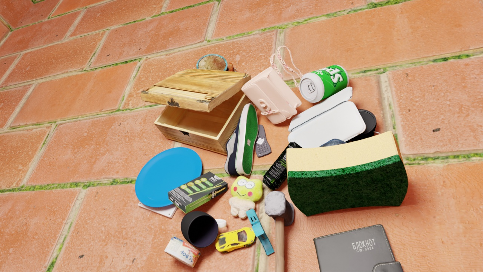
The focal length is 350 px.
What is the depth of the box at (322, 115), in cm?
94.9
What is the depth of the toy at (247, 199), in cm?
93.4
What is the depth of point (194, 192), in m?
0.954
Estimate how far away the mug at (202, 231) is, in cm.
90.7
